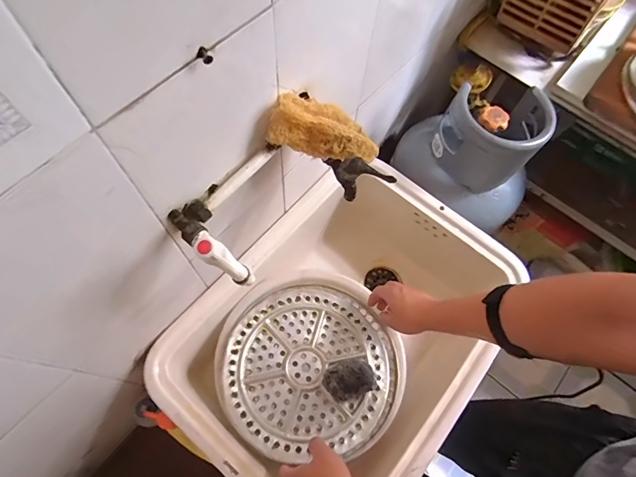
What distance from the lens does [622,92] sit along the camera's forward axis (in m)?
0.818

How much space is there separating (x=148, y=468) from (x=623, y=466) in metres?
0.849

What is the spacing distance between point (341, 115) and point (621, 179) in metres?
0.968

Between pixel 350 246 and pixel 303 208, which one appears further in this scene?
pixel 350 246

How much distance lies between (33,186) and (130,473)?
0.767 meters

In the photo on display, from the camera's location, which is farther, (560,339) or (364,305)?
(364,305)

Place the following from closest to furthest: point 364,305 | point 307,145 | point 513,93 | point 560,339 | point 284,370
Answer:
1. point 560,339
2. point 307,145
3. point 284,370
4. point 364,305
5. point 513,93

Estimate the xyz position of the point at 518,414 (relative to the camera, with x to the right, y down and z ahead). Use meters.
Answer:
(0.330, 0.290, 0.645)

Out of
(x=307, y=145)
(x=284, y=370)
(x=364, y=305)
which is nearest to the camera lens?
(x=307, y=145)

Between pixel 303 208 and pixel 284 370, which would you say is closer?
pixel 284 370

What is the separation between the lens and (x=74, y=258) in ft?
1.280

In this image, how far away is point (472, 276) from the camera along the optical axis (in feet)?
2.676

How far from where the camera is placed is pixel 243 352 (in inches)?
27.14

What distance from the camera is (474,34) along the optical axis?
0.907 m

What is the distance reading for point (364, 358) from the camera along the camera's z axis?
704mm

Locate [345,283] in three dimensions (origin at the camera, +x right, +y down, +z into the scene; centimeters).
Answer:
(5.4, 8.8, 76.6)

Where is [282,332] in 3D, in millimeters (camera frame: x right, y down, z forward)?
(-65, 172, 713)

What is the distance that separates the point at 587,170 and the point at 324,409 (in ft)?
3.291

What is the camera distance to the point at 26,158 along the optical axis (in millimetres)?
274

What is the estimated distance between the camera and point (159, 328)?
0.650m

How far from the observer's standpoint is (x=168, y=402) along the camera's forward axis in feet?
2.008

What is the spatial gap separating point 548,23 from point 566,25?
33mm

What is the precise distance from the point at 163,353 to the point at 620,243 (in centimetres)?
122.7
